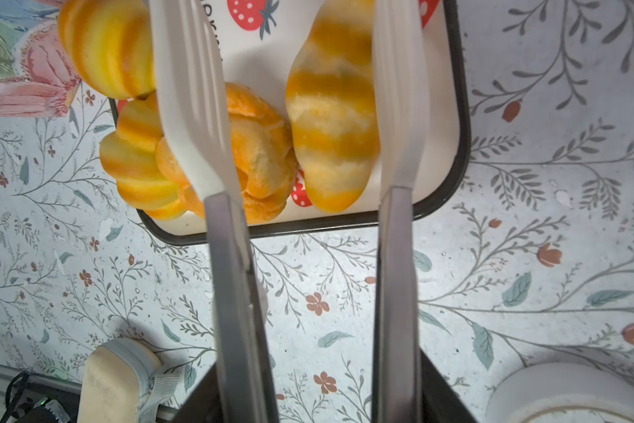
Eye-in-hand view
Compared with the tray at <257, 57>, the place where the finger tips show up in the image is lower.
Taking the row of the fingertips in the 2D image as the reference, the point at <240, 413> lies below it.
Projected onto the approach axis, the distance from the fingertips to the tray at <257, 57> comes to 16.2 centimetres.
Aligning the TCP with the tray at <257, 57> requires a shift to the left.
